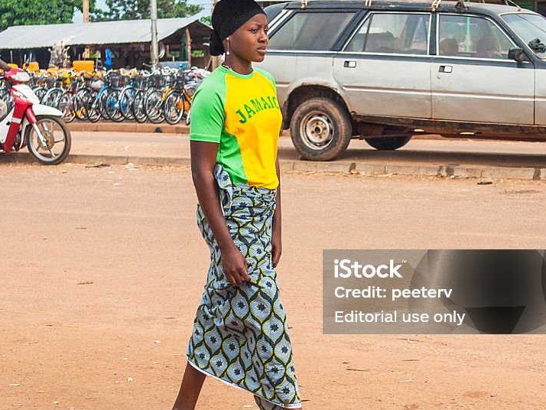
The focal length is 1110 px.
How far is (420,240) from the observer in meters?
8.75

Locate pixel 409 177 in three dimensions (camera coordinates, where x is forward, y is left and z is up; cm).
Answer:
(1312, -161, 33)

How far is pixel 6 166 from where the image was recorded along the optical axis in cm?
1499

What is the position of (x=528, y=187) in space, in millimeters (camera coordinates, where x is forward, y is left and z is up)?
(12077, -2777, 187)

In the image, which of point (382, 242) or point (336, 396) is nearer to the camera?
point (336, 396)

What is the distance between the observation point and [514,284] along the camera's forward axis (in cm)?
732

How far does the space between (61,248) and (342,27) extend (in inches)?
247

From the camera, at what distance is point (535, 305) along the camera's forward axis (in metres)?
6.47

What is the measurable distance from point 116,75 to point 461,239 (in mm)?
17350

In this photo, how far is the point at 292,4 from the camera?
1431 centimetres

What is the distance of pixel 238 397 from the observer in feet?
16.7

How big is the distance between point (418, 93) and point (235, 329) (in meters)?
9.50

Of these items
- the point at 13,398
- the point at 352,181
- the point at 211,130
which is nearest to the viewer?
the point at 211,130

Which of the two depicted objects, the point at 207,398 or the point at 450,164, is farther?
the point at 450,164

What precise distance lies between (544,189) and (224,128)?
27.7 ft

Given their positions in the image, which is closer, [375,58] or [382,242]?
[382,242]

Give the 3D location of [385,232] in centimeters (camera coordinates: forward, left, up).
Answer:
(915, -93, -23)

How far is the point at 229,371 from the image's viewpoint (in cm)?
418

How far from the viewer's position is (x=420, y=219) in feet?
32.5

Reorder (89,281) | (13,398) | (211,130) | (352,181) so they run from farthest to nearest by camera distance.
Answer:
(352,181)
(89,281)
(13,398)
(211,130)

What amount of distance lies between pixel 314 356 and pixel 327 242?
321cm

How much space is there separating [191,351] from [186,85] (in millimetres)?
19631

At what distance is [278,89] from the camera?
13788 mm
